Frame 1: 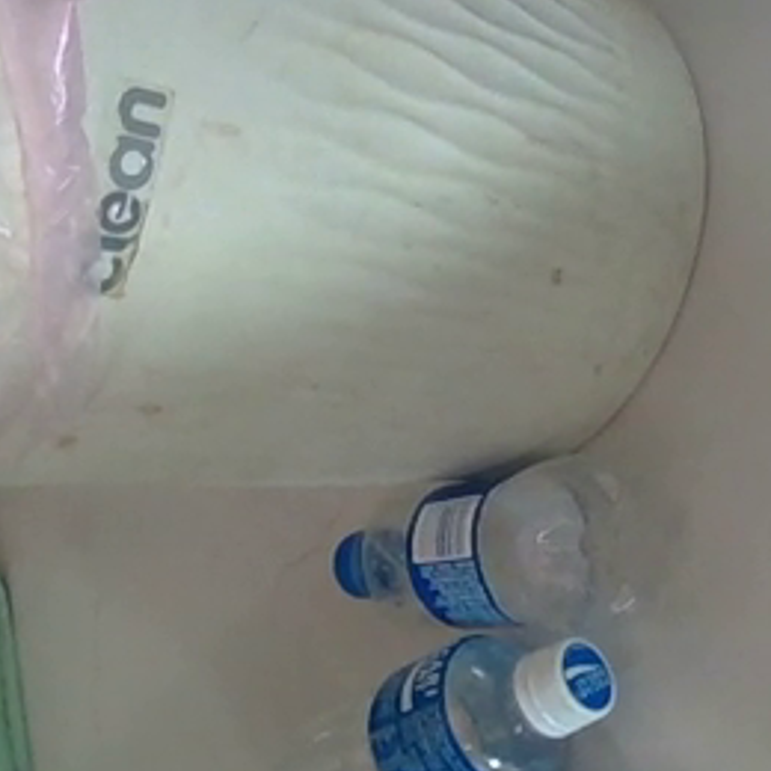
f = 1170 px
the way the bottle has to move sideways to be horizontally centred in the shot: left.
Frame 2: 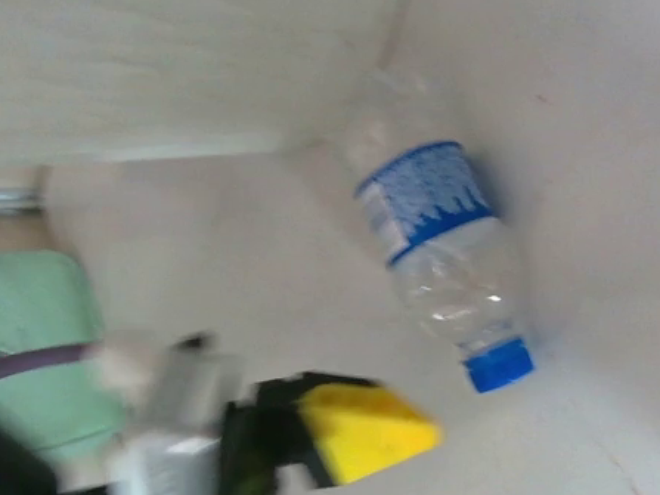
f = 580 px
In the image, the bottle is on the right.
